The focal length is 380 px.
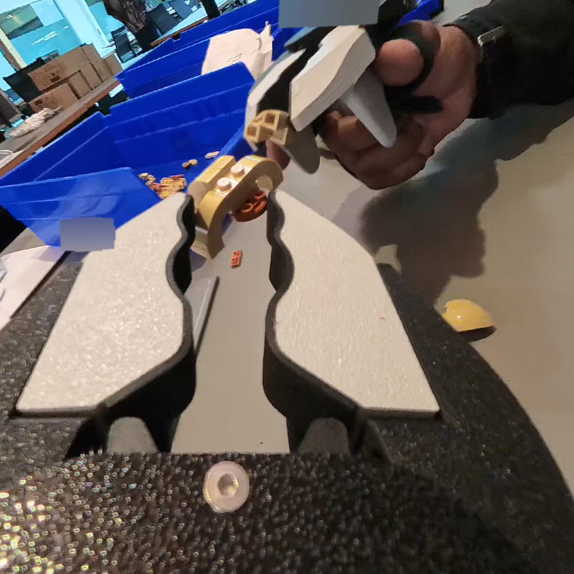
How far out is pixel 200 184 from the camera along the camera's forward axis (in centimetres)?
13.0

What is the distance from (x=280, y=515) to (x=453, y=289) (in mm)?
203

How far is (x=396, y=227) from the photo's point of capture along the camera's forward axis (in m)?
0.278

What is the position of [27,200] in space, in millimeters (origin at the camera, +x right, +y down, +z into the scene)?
(-286, -96, 370)

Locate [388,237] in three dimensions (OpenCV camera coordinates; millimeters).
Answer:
(68, -38, 274)

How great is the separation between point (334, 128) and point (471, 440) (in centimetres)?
20.5

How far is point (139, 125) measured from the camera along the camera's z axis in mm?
491

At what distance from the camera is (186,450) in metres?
0.216

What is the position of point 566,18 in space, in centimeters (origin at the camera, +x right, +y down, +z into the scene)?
(18.8, -18.5, 26.2)

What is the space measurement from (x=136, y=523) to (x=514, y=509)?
0.050 m

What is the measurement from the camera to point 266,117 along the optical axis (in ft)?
0.493

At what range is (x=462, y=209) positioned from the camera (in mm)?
268

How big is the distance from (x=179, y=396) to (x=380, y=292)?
49 mm

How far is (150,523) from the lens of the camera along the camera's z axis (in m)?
0.049

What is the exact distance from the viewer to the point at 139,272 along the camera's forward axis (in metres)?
0.086

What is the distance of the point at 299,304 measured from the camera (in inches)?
3.32

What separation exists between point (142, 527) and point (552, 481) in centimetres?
5.6
